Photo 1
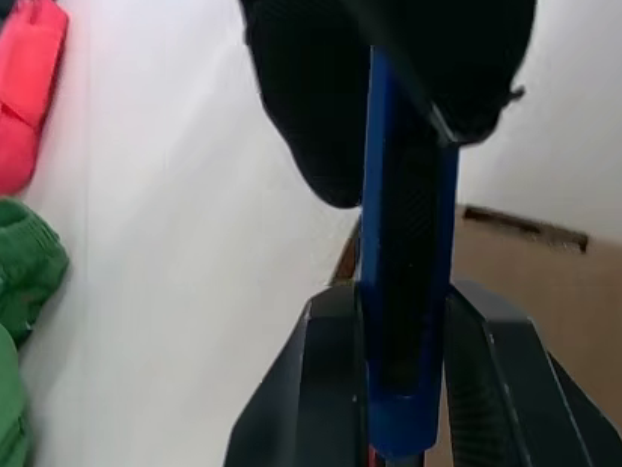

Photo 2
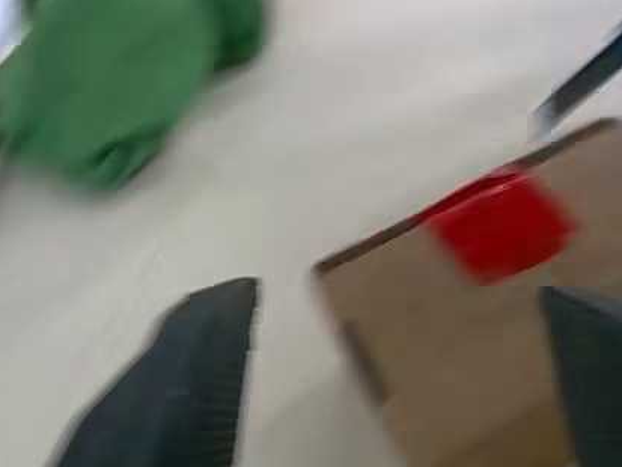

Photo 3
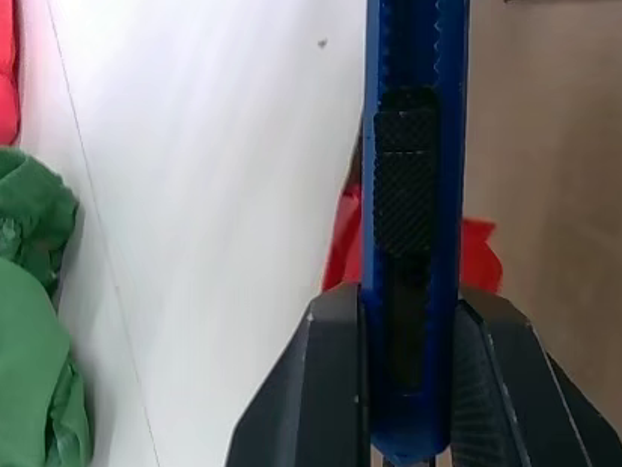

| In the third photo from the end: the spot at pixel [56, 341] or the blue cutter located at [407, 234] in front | the blue cutter located at [407, 234] |
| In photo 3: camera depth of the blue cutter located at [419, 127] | 8 cm |
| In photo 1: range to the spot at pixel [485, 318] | 8 cm |
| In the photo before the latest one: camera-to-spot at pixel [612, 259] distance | 16 cm |
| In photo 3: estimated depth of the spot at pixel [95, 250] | 39 cm |
